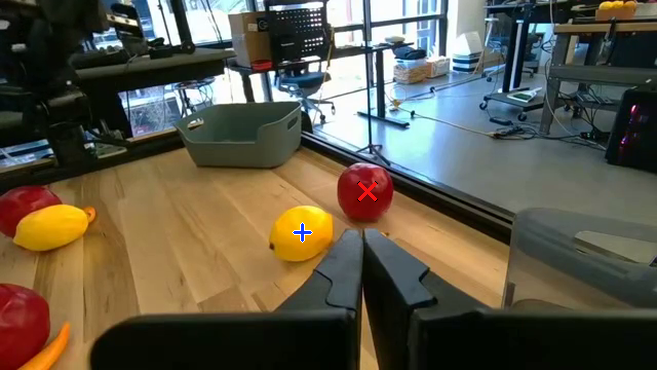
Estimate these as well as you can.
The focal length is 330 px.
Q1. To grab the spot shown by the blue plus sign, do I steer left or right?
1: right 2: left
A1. 2

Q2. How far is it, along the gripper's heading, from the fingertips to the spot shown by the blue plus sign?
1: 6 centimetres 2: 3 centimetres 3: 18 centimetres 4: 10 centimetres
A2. 3

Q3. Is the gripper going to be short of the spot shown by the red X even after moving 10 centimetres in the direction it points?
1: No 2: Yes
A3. 2

